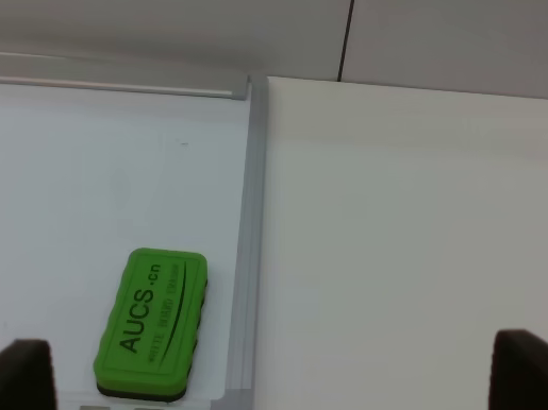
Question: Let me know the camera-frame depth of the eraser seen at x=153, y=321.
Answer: ~0.419 m

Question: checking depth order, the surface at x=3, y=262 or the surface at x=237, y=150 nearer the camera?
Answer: the surface at x=3, y=262

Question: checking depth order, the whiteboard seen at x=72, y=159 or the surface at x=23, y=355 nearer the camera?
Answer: the surface at x=23, y=355

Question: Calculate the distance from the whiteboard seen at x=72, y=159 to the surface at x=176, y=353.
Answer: ~0.221 m

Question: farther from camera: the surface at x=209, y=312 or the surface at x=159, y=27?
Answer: the surface at x=159, y=27

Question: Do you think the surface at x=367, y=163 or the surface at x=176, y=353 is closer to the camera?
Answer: the surface at x=176, y=353

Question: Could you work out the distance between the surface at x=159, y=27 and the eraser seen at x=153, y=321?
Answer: ~0.319 m

